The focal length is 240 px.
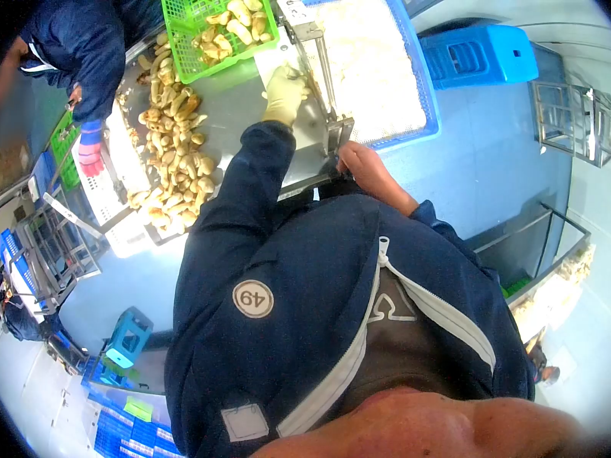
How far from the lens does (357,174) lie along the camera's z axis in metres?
0.388

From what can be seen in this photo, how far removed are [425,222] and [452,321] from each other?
0.797 feet

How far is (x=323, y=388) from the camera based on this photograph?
0.116 metres

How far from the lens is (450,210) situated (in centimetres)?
138.3

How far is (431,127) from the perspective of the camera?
0.690 meters

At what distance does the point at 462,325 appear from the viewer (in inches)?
4.71

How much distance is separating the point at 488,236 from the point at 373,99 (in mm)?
1572

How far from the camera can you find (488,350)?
0.114m

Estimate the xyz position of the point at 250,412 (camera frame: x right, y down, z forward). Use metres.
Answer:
(-0.037, 0.115, 0.112)

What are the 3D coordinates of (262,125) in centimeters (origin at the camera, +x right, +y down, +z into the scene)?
(-7.3, -17.1, 35.7)

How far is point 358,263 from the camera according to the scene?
0.195m

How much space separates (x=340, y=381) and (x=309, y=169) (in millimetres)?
499

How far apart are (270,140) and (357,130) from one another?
1.499 feet

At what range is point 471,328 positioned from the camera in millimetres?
118

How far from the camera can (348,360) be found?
0.406 feet

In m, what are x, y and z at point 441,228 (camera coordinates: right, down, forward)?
(0.225, -0.002, 0.343)
